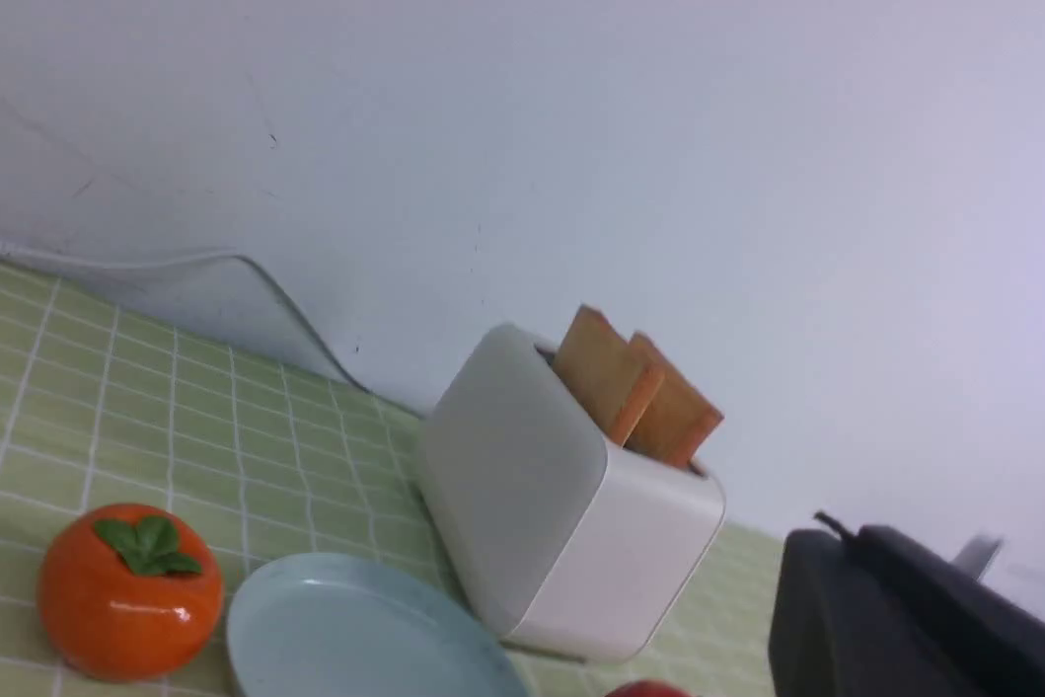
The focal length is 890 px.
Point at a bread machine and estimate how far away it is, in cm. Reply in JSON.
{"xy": [550, 494], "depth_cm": 56.5}
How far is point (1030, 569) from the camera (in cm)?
134.5
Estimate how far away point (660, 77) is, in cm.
82.1
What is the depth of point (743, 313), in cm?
97.7
